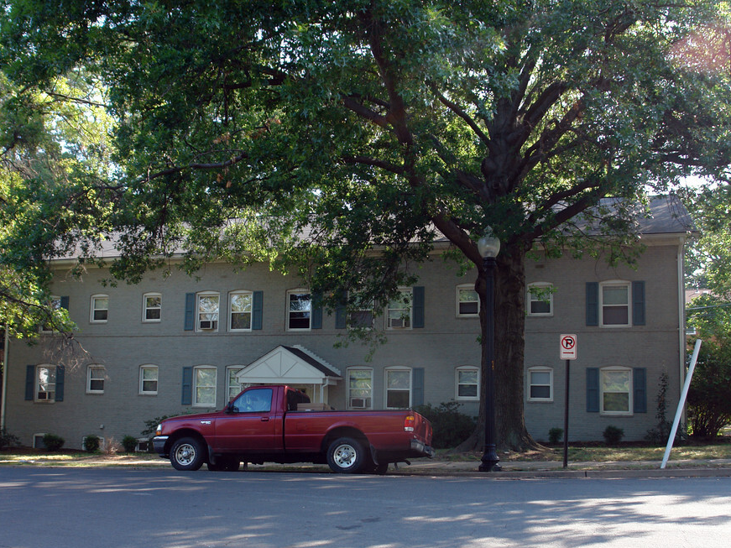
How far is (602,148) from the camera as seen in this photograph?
49.0 feet

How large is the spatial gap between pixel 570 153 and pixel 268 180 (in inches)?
293

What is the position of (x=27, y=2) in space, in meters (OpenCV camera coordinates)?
(-5.66, -4.54, 12.36)

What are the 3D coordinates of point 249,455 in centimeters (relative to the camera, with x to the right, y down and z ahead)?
(-226, 354, 1448)

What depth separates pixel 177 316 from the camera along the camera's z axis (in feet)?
93.9

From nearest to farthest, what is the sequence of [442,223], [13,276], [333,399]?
[442,223]
[13,276]
[333,399]

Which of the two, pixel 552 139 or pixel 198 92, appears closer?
pixel 198 92

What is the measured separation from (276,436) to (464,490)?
4.69m

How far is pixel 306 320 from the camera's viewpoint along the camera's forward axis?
27.4 meters

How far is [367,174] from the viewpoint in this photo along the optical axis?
1693 cm

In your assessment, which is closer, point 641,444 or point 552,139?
point 552,139

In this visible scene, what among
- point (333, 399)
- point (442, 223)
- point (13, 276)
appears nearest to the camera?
point (442, 223)

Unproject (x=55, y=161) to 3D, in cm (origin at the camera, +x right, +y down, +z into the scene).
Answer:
(-906, -329, 2156)

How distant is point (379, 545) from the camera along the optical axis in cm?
666

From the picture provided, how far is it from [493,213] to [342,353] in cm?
1255

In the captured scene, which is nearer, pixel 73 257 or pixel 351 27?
pixel 351 27

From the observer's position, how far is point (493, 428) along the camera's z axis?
1434cm

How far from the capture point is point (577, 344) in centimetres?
2523

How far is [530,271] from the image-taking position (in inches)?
997

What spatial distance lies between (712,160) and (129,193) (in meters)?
11.3

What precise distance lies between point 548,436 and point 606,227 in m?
7.92

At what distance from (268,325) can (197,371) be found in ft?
10.9

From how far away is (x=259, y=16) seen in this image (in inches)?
477
